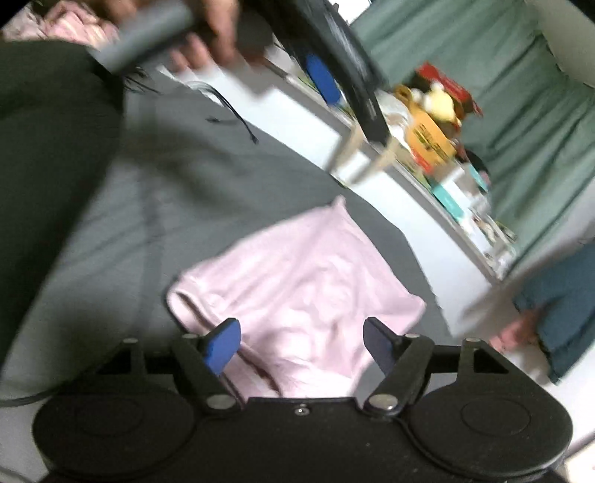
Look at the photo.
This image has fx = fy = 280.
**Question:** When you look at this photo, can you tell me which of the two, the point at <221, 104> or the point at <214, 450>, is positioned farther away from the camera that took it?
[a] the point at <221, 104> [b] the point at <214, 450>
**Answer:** a

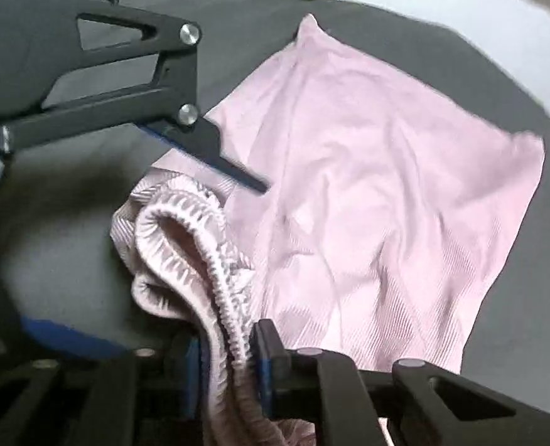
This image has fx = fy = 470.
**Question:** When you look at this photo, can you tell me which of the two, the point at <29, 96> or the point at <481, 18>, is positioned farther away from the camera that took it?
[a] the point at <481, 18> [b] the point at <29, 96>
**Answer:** a

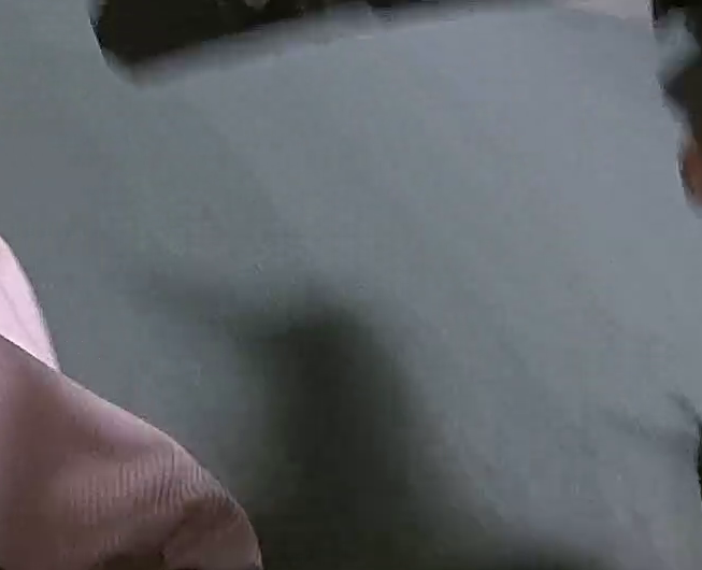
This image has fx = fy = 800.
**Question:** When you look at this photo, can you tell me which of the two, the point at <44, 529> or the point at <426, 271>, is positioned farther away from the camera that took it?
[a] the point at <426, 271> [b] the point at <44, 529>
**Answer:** a

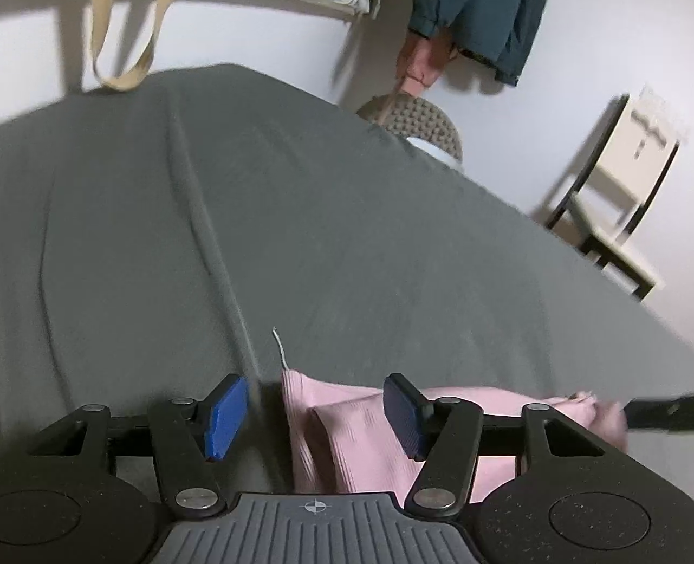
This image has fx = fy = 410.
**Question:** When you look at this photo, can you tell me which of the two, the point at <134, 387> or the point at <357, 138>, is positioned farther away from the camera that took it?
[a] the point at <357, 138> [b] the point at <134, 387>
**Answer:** a

